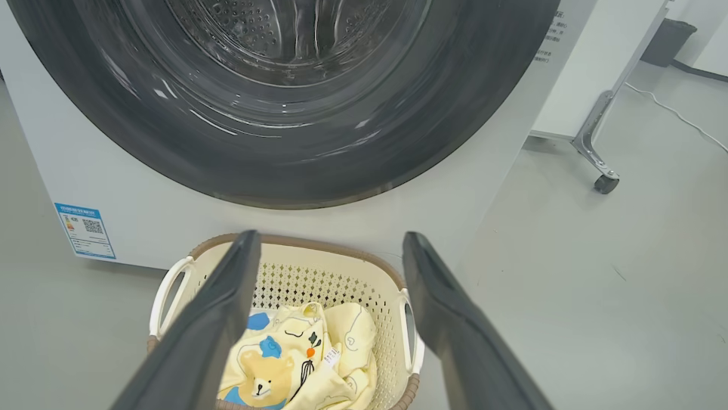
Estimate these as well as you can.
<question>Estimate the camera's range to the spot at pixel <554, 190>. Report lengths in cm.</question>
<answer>About 107.3 cm.</answer>
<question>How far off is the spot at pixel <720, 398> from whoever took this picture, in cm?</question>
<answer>About 64.9 cm.</answer>
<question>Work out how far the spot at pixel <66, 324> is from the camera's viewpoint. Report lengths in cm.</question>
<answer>About 48.9 cm.</answer>
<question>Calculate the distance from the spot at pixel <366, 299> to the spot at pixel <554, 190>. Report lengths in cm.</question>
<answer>About 77.1 cm.</answer>
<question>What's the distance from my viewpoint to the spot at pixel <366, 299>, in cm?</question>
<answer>About 53.3 cm.</answer>
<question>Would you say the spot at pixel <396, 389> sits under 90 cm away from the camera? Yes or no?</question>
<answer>Yes.</answer>
